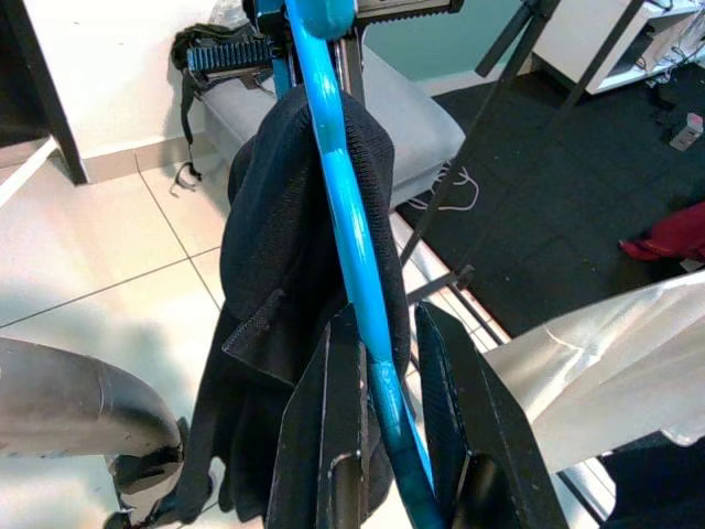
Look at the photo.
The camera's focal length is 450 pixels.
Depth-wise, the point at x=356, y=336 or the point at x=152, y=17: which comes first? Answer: The point at x=356, y=336 is nearer.
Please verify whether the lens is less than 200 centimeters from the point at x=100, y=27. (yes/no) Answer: Yes.
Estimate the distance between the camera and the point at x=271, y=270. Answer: Roughly 14.1 centimeters from the viewpoint.
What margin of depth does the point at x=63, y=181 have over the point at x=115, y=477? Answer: Looks like 72.1 centimeters.
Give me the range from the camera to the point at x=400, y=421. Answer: Approximately 8.7 centimeters.
